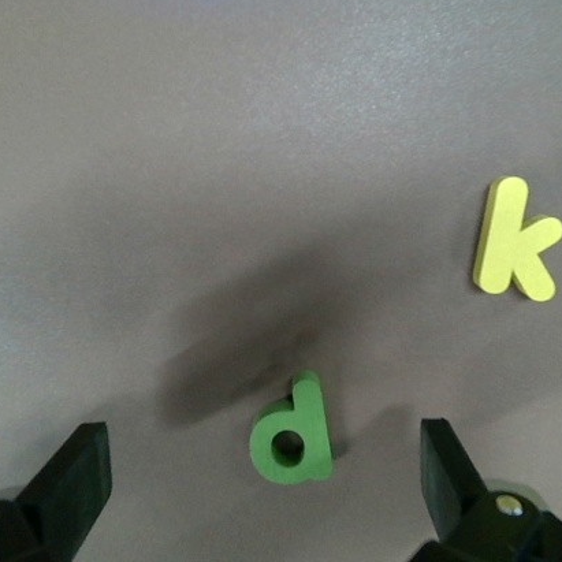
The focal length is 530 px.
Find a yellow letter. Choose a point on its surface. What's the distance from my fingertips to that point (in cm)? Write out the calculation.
Where the fingertips would meet: at (266, 428), depth ≈ 16.4 cm
Yellow letter: at (512, 244), depth ≈ 14.9 cm
Ahead = object depth - fingertip depth = 14.9 - 16.4 = -1.5 cm
Right of the fingertips ≈ 7.0 cm
Down from the fingertips ≈ -5.7 cm
Total distance = √(ahead² + right² + down²) = √((-1.5)² + 7.0² + (-5.7)²) = 9.2 cm
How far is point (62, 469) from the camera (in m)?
0.121
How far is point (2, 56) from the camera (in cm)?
15.1
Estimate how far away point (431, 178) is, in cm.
15.3
